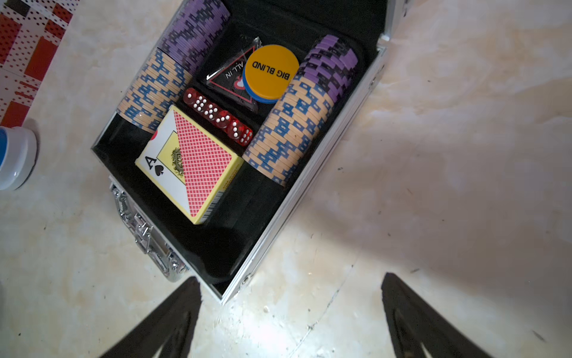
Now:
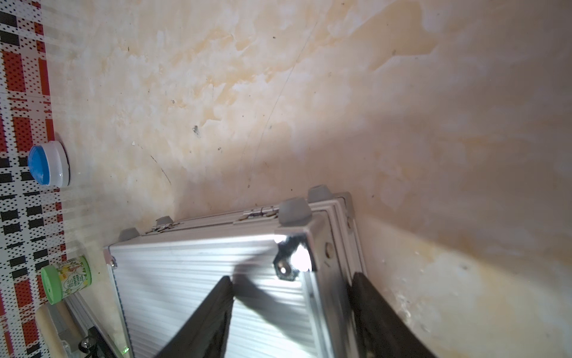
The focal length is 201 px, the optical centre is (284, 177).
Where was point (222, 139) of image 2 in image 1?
[349, 160]
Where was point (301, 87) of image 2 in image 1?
[460, 125]
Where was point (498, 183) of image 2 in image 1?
out of view
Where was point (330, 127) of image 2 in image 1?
[496, 165]
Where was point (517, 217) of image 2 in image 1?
out of view
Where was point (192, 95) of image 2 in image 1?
hidden
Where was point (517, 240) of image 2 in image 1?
out of view
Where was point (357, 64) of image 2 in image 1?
[522, 117]
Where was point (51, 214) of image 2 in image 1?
out of view
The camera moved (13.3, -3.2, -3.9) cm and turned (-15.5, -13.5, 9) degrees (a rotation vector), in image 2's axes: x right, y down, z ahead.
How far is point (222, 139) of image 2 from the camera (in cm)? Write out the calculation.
In image 1: (349, 160)
Lens distortion: small
Without the rotation = (349, 160) rotated by (15.5, 13.5, -9) degrees = (405, 80)
Disparity in x = 405 - 222 = 183 px
Pixels from centre = 405 - 284 = 121 px
Depth = (focal length * move right - pixels from centre * move ahead) / disparity = (201 * 13.3 - 121 * (-3.9)) / 183 = (2673.3 - (-471.9)) / 183 = 3145.2 / 183 = 17.2 cm
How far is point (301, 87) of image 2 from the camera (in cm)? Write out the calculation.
In image 1: (460, 125)
Lens distortion: small, but non-square pixels can throw off triangulation
Depth by eye ~ 13.3 cm
